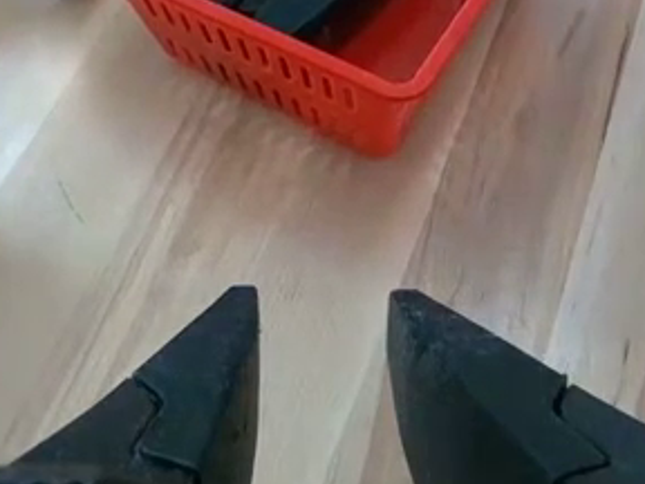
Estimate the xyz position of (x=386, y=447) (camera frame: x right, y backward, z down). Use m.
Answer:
(0.017, -0.202, 0.055)

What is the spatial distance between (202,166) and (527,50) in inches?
4.79

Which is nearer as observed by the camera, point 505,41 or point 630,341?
point 630,341

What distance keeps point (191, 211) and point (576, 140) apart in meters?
0.128

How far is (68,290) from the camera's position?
0.731 ft

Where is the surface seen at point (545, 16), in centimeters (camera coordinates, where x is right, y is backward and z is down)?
(8.0, -26.7, -8.2)

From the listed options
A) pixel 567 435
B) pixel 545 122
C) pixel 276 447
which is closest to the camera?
pixel 567 435

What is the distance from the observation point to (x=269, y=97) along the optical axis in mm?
242

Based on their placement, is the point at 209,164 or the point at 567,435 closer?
the point at 567,435

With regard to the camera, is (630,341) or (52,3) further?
(52,3)

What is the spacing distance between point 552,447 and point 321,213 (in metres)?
0.171

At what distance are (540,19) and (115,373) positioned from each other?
192mm

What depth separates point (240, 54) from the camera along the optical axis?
0.731ft

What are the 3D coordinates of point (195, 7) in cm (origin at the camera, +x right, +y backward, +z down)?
(-3.8, -21.0, -6.9)

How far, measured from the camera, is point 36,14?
0.894 ft

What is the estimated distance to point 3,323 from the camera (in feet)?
0.715

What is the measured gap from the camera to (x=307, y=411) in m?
0.206

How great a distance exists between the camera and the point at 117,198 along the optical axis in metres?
0.237

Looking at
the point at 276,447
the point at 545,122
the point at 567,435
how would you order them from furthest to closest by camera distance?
the point at 545,122 → the point at 276,447 → the point at 567,435

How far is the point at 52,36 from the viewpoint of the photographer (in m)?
0.267

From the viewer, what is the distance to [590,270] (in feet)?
0.734

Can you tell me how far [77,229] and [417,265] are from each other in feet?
0.360

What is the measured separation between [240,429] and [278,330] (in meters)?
0.130
